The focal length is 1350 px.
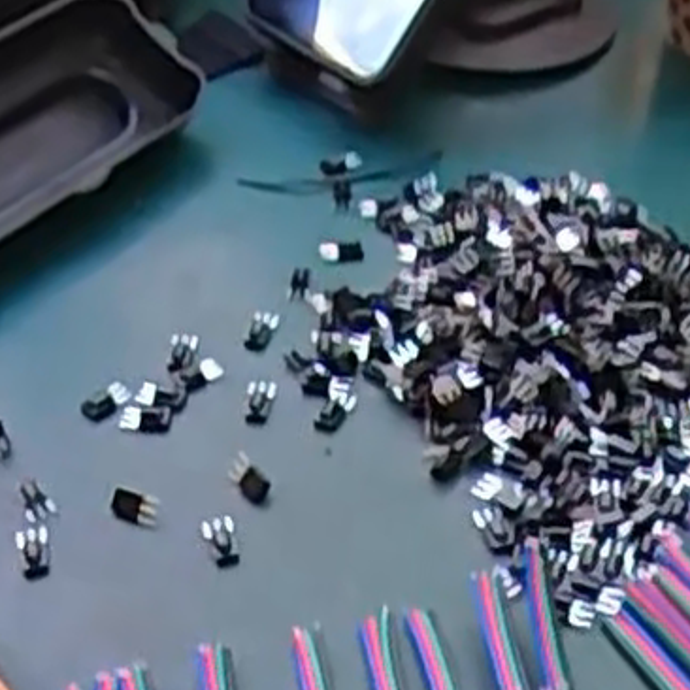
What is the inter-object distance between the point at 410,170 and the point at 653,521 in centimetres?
14.9

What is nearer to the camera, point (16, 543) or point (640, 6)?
point (16, 543)

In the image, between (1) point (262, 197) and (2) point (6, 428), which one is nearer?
(2) point (6, 428)

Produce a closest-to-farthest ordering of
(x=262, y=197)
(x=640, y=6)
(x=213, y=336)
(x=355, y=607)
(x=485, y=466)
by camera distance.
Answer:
(x=355, y=607), (x=485, y=466), (x=213, y=336), (x=262, y=197), (x=640, y=6)

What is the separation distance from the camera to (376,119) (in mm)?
417

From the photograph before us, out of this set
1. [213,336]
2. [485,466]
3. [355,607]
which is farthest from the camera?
[213,336]

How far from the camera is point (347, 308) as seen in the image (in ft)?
1.167

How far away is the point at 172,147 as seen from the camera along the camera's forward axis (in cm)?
41.6

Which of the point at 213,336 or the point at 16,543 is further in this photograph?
the point at 213,336

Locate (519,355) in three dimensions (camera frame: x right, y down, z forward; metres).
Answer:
(0.043, 0.003, 0.329)

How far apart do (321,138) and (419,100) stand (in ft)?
0.111

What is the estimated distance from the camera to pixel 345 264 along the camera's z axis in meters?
0.372

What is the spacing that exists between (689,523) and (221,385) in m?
0.119

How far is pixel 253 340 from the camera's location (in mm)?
351

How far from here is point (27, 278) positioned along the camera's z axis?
0.372 m

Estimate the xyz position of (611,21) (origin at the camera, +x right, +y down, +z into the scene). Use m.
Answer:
(0.093, -0.112, 0.465)

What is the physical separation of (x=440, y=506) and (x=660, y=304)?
84mm

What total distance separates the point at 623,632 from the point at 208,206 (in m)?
0.190

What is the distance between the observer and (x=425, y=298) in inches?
13.96

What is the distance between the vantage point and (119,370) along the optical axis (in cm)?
34.5

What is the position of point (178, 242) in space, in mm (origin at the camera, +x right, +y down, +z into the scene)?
(-47, -29, 387)

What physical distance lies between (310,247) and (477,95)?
95 mm

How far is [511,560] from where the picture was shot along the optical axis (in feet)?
0.948
